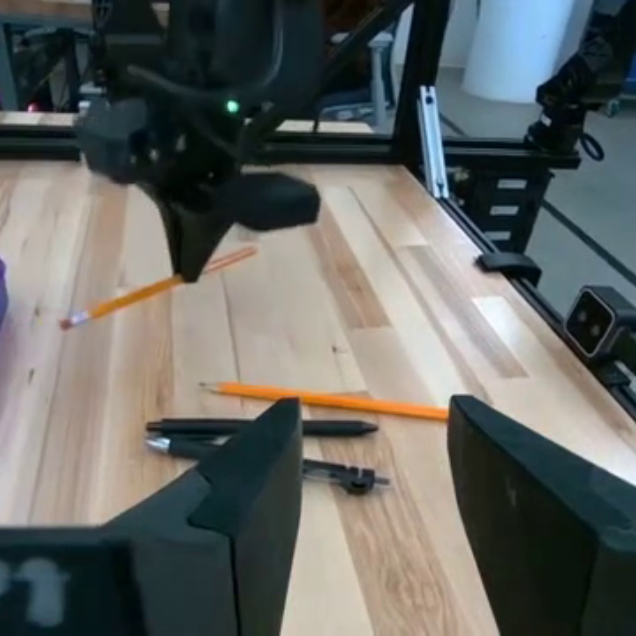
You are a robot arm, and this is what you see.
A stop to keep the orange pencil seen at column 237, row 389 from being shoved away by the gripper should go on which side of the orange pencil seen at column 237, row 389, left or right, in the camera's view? left
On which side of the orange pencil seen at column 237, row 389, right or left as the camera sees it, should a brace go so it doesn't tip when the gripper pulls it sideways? right
